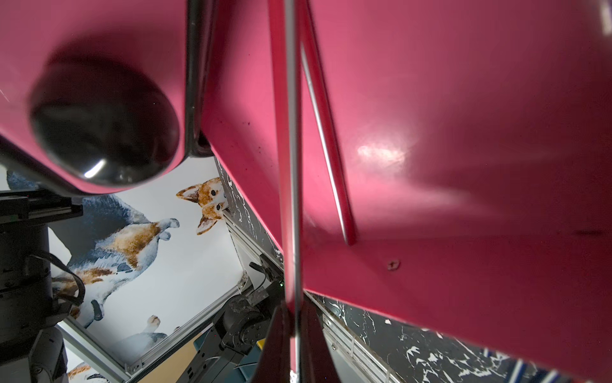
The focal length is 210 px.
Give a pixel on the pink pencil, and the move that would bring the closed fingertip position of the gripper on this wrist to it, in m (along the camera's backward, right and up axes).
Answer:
(326, 149), offset (-0.015, 0.014, 0.072)

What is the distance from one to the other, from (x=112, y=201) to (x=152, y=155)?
21.60 inches

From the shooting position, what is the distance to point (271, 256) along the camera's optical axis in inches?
19.22

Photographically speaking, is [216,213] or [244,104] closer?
[244,104]

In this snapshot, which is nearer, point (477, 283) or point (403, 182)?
point (477, 283)

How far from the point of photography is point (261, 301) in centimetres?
42.2

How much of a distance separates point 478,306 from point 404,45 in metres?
0.080

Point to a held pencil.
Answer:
(291, 165)

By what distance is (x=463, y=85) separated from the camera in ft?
0.211

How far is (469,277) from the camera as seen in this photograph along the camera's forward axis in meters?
0.078

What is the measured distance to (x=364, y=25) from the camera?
0.070 m

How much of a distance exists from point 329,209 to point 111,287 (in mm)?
638

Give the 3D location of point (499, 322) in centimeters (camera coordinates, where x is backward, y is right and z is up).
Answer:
(-6.2, 5.8, -3.4)

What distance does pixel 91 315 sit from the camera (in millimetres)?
512

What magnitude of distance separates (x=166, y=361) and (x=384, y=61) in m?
0.877

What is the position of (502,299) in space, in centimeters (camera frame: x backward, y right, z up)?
(-6.6, 6.4, -3.0)

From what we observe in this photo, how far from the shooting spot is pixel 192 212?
0.603 metres

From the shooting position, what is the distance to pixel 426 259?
96mm

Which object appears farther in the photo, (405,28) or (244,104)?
(244,104)
